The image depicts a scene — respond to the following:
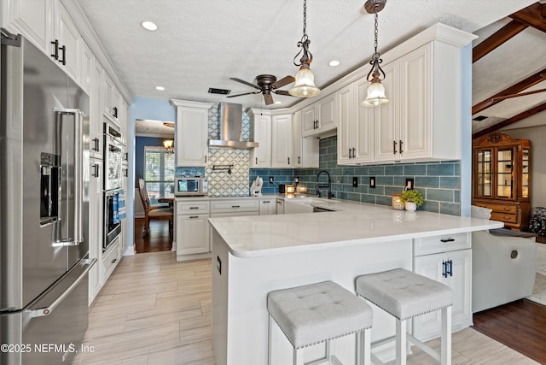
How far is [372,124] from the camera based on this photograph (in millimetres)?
2691

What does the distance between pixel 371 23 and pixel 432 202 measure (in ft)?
5.42

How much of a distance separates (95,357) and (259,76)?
2.94m

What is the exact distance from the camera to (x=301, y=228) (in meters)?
1.61

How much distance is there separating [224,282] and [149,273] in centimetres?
246

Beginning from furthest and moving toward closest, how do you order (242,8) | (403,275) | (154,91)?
(154,91) → (242,8) → (403,275)

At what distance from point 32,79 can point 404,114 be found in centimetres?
254

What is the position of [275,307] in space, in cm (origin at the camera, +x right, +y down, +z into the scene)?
(1, 62, 129)

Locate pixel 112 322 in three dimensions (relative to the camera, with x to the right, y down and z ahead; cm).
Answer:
(-140, 121, 224)

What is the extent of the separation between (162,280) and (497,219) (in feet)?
24.2

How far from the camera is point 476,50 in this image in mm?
2979

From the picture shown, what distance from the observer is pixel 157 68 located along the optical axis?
3.07 metres

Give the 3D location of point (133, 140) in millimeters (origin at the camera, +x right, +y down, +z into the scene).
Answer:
(-2303, -690, 4258)

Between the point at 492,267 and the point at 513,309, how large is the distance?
54cm

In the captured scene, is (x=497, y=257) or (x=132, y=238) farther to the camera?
(x=132, y=238)

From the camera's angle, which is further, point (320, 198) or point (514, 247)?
point (320, 198)

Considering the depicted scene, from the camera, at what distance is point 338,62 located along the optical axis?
9.38 feet

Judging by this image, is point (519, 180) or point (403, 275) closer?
point (403, 275)

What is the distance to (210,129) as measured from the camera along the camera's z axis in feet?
15.0

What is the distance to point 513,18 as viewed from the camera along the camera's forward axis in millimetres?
2422

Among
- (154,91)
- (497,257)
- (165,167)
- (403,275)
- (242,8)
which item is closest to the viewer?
(403,275)

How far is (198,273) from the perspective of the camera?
3395mm

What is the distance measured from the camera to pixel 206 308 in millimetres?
2504
